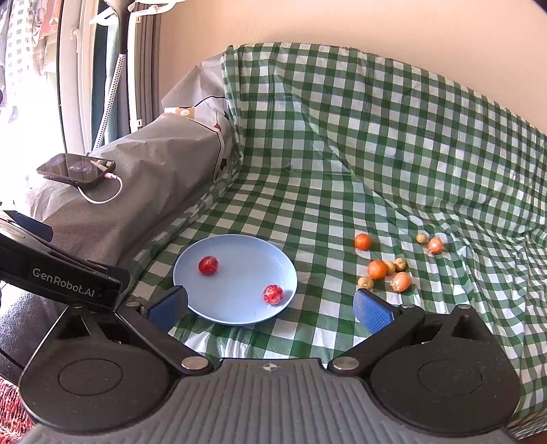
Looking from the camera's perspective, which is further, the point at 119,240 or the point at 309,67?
the point at 309,67

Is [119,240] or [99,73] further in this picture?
[99,73]

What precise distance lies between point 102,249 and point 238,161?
473 millimetres

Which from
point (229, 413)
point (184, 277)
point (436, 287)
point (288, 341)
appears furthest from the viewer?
point (436, 287)

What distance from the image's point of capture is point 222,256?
17.50 inches

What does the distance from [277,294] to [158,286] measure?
0.188 m

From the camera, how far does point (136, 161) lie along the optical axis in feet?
1.342

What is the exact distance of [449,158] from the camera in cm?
62.6

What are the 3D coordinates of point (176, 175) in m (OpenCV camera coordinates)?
(-0.196, -0.110, 0.492)

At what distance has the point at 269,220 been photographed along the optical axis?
572 mm

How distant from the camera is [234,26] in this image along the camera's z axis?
29.32 inches

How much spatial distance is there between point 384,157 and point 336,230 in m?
0.293

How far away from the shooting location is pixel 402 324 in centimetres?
7.4

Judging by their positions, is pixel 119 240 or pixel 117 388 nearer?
pixel 117 388

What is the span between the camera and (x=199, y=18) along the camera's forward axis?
0.746 metres

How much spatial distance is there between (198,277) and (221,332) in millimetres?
109

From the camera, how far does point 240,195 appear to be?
64.4cm

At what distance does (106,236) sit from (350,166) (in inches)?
23.38

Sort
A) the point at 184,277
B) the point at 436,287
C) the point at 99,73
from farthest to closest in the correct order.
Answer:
the point at 99,73, the point at 436,287, the point at 184,277

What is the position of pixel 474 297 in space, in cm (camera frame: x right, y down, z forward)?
(41.6, 14.2, 39.0)

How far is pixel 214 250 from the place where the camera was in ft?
1.474

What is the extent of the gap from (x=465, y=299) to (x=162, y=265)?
1.938 ft

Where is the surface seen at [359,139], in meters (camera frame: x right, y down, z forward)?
(0.249, -0.255, 0.674)
